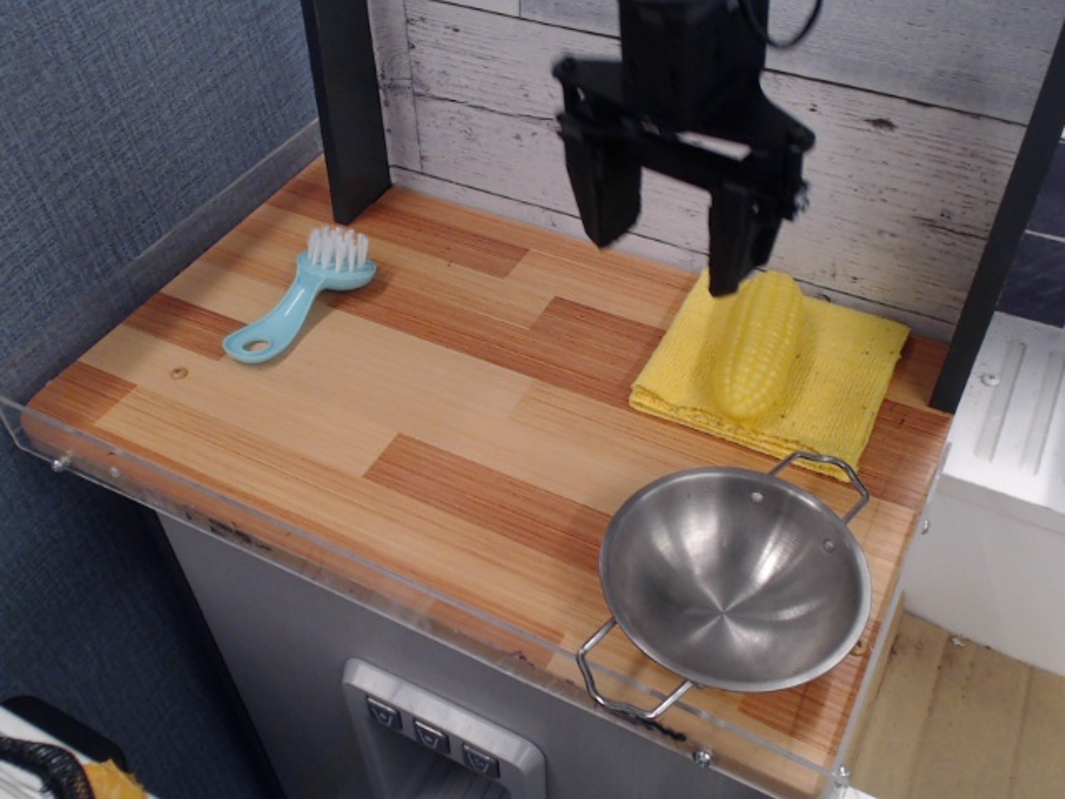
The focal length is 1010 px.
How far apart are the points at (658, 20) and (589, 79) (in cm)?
4.9
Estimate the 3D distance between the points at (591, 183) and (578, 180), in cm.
0.6
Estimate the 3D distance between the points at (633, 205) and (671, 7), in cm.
10.9
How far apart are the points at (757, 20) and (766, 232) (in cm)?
7.1
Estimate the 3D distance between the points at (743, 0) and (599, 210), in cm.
9.2
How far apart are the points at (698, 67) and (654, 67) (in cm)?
1.4
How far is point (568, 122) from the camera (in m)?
0.364
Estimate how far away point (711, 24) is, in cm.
31.2
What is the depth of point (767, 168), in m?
0.326
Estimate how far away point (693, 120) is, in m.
0.328
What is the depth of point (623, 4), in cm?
30.4
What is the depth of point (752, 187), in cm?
32.5
